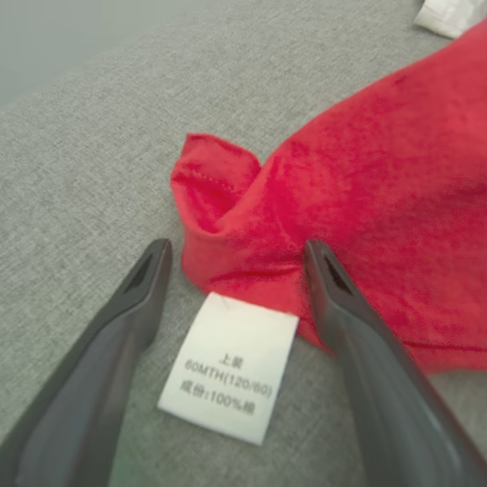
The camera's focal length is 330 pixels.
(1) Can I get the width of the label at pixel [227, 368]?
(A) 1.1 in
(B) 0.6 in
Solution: (A) 1.1 in
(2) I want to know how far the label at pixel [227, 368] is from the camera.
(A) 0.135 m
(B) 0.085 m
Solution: (B) 0.085 m
